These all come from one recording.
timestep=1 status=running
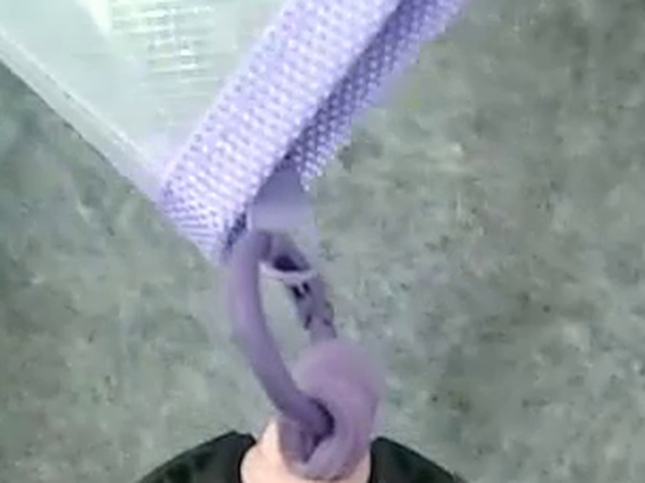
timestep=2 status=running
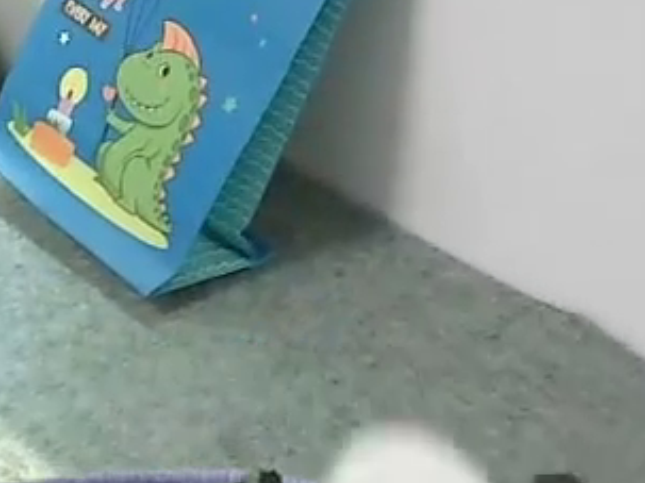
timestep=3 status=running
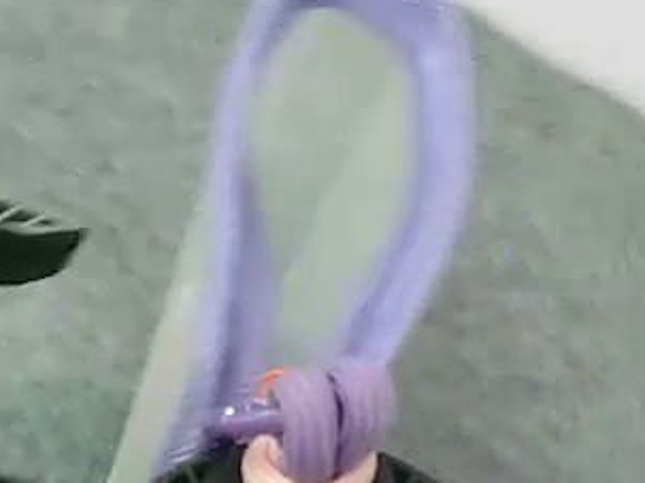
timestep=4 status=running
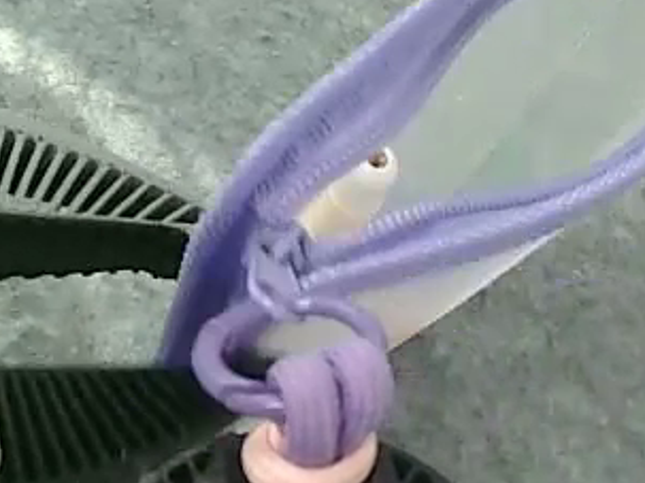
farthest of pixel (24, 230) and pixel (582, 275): Pixel (582, 275)
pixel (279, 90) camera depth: 0.397 m
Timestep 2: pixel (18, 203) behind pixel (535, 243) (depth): 0.083 m
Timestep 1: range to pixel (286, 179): 0.119 m
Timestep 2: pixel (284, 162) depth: 0.623 m
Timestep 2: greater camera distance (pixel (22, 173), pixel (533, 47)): Pixel (22, 173)
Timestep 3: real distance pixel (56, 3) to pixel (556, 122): 0.253 m
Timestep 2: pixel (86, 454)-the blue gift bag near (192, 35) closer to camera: Pixel (86, 454)
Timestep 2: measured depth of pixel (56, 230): 0.561 m
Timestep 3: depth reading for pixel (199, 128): 0.426 m
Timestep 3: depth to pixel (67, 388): 0.346 m
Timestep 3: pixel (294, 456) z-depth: 0.115 m
